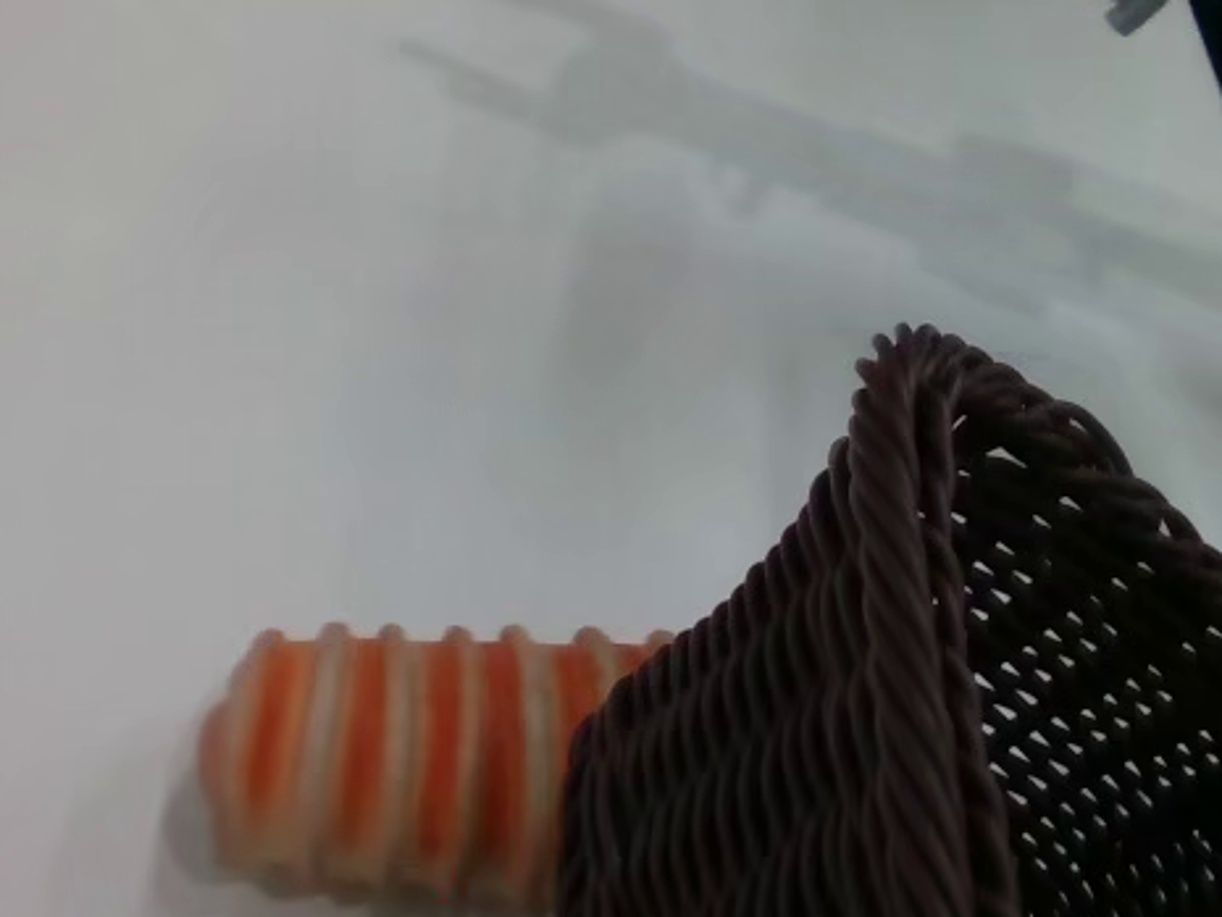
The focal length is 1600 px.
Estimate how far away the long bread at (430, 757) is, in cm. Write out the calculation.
True span: about 6.0 cm
Edges: (425, 898), (435, 640)
Apparent span = sqrt((435 - 425)^2 + (898 - 640)^2) = 258 px
Depth = focal length * true span / apparent span = 1600 * 6.0 / 258 = 37.2 cm
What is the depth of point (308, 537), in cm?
43.9
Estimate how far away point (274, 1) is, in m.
0.606
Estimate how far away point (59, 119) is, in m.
0.538
